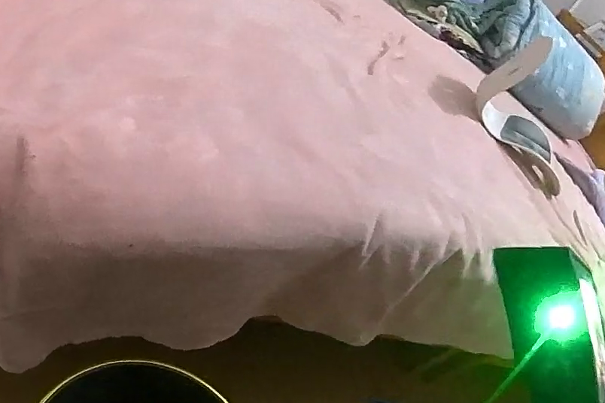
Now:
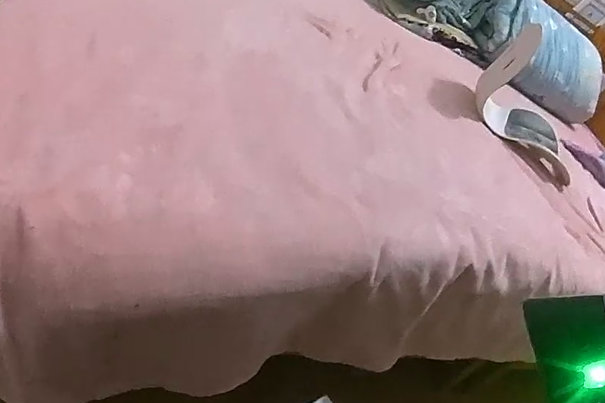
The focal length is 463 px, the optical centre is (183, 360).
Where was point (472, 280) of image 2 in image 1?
[459, 265]
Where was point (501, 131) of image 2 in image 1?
[497, 133]
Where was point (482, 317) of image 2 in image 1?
[463, 304]
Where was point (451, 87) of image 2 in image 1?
[452, 85]
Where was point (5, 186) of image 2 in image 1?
[7, 115]
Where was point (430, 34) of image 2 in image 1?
[437, 33]
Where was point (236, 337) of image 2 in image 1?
[221, 291]
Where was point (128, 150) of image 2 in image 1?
[133, 96]
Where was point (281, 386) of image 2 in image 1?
[253, 354]
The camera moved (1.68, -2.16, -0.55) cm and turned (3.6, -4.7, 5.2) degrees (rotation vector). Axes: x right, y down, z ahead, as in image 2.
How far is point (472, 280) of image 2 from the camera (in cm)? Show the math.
In image 1: (459, 265)
Lens distortion: too large to triangulate
Depth by eye ≈ 47.0 cm
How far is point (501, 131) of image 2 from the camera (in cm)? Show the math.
In image 1: (497, 133)
Lens distortion: too large to triangulate
Depth by eye ≈ 83.6 cm
